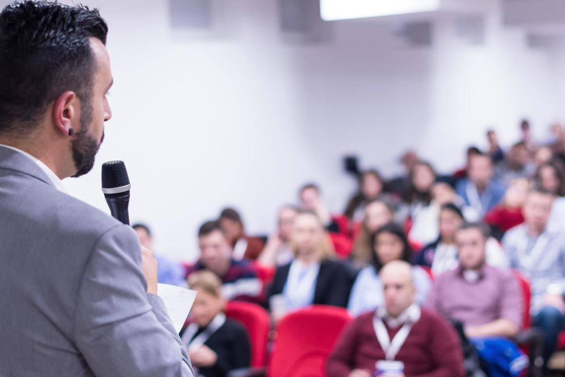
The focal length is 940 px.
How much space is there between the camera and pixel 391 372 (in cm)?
433

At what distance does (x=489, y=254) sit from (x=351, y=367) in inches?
65.5

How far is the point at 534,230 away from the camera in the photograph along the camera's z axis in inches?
240

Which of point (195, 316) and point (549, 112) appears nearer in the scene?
point (195, 316)

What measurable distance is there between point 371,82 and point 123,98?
3.62 m

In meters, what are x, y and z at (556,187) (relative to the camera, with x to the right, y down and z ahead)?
(2.32, -0.01, 7.89)

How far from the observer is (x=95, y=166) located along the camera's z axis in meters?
5.38

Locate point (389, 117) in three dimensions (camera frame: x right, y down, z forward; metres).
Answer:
(1.17, -0.78, 10.25)

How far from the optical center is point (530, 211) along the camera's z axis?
606cm

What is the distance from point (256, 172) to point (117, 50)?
2.01m

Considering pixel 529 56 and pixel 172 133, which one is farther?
pixel 529 56

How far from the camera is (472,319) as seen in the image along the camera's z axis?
17.2 feet

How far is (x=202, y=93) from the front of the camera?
7.90 meters

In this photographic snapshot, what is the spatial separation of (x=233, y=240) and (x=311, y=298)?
1.62 m

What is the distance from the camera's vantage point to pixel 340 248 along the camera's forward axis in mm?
7236

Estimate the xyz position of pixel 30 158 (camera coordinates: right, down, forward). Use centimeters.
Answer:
(-36, -4, 134)

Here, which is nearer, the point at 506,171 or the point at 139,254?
the point at 139,254

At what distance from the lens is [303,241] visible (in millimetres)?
5752

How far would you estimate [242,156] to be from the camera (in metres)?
8.31

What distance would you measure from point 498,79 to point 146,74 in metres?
6.88

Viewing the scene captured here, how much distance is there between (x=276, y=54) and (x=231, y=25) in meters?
0.61

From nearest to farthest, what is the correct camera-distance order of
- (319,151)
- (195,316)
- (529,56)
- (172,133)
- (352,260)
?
(195,316) < (352,260) < (172,133) < (319,151) < (529,56)

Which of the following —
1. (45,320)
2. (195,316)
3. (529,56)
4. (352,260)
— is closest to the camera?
(45,320)
